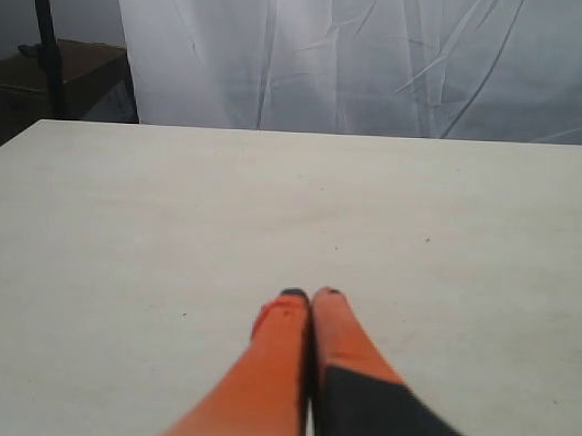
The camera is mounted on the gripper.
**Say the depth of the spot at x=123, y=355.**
Depth: 37.1 cm.

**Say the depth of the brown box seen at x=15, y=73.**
Depth: 85.9 cm.

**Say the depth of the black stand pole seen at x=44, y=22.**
Depth: 74.5 cm.

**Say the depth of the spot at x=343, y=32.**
Depth: 74.1 cm.

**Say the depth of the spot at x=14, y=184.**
Depth: 57.0 cm.

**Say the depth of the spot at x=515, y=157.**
Depth: 63.4 cm.

